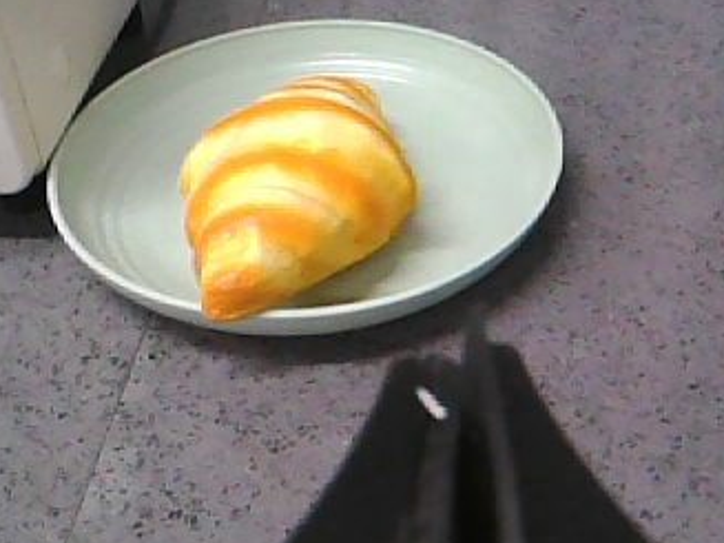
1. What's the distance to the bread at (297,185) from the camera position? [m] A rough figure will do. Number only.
0.36
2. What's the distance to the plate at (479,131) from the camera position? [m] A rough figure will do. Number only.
0.46
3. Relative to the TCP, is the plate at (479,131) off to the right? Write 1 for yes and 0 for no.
1
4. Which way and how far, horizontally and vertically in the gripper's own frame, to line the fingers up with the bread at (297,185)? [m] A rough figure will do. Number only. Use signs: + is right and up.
(-0.05, -0.07)
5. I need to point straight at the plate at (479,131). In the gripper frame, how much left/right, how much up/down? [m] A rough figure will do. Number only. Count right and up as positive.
(0.01, -0.09)
